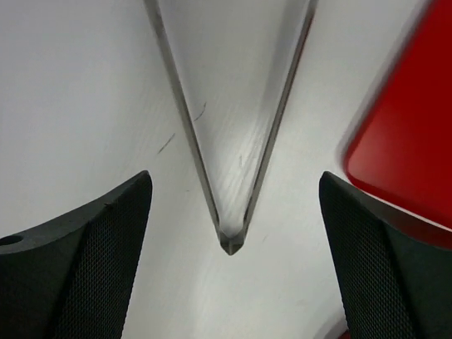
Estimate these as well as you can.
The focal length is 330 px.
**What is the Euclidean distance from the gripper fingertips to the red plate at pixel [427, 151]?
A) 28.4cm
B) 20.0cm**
B)

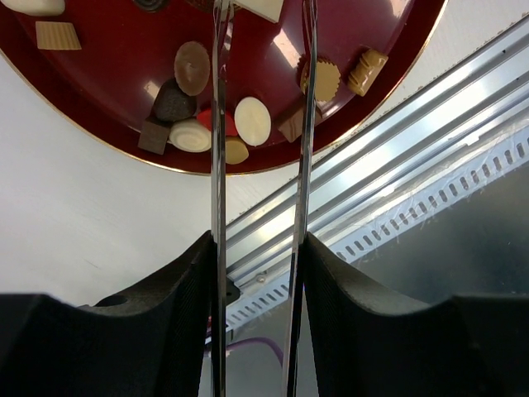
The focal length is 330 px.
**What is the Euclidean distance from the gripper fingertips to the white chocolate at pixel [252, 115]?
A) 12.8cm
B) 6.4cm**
A)

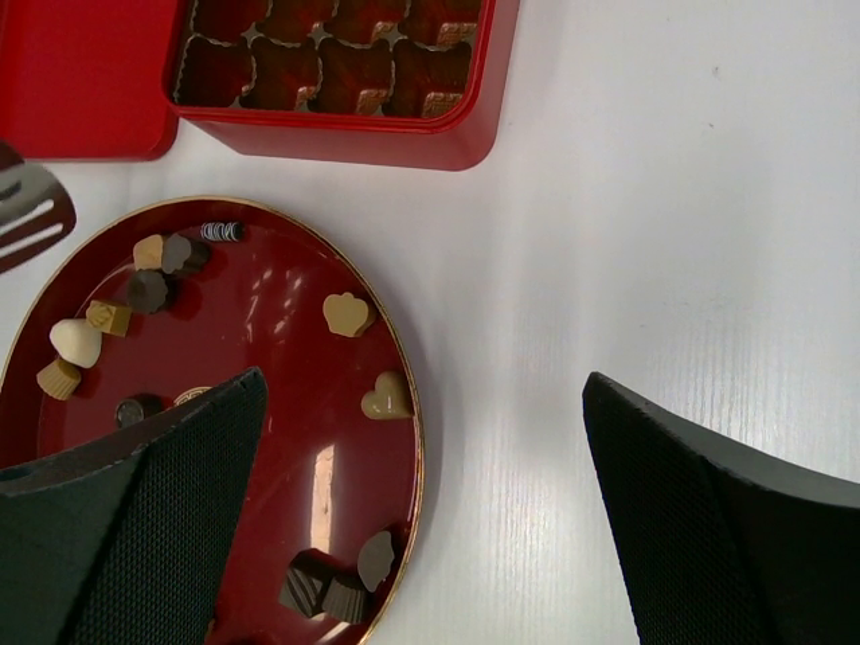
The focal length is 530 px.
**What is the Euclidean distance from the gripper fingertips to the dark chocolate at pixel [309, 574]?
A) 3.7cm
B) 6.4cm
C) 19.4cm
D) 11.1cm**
C)

